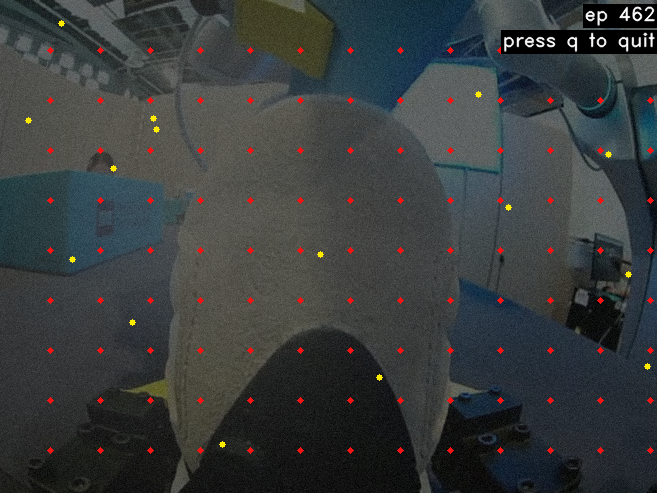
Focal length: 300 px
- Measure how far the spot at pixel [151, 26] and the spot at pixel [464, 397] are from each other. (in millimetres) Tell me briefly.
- Close to 5590 mm.
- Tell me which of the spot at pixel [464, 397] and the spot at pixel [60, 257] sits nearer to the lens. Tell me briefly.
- the spot at pixel [464, 397]
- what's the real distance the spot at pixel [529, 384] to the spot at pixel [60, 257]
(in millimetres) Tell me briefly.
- Estimated: 517 mm.
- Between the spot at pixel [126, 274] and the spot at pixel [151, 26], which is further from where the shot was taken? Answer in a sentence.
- The spot at pixel [151, 26] is the farther one.
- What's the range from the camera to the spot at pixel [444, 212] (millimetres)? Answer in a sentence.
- Its depth is about 68 mm.
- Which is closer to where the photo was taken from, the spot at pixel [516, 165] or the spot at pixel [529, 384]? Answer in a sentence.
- The closer one is the spot at pixel [529, 384].
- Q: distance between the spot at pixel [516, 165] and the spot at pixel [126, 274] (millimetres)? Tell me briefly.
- Roughly 2673 mm in a straight line.
